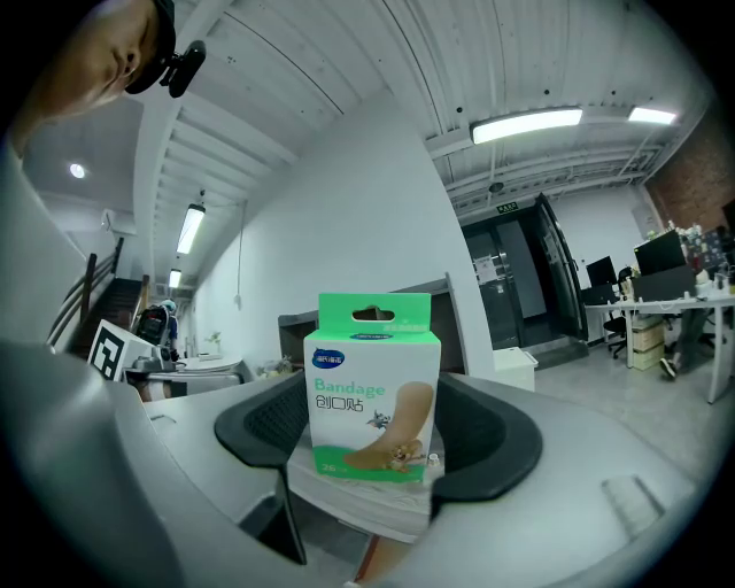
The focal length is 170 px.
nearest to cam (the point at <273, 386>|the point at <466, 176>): the point at <273, 386>
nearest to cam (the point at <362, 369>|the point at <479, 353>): the point at <362, 369>
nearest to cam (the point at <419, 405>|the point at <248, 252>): the point at <419, 405>
